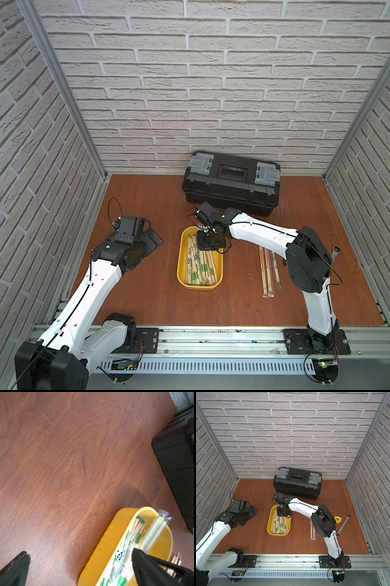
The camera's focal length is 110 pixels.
Query: So is the box at (x=113, y=526) left of the fingers, or right of them?
Result: Right.
Query: How far past the fingertips, in the pointing direction, is the box at (x=113, y=526)?
Result: 12 cm.
